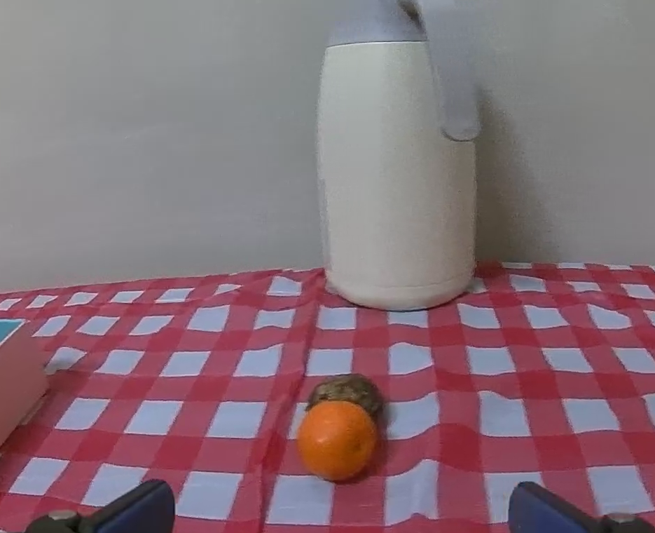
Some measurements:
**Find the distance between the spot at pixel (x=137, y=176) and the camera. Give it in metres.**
0.539

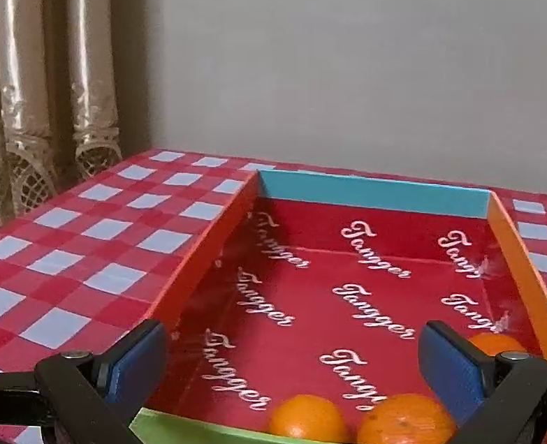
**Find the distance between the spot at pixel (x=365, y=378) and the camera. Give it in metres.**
0.248

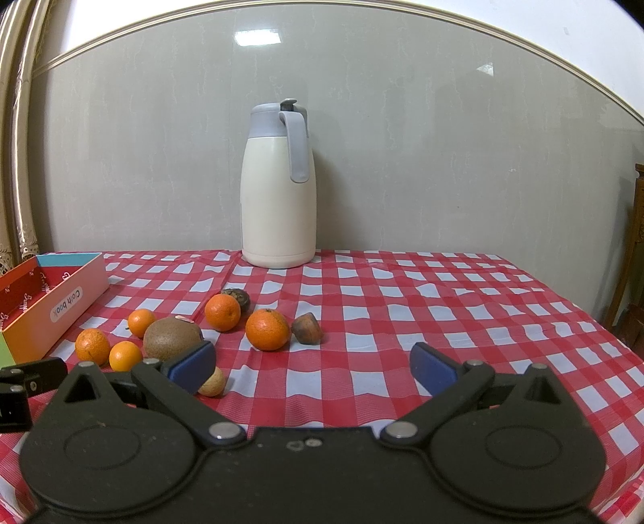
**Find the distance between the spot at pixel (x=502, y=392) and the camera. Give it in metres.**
0.075

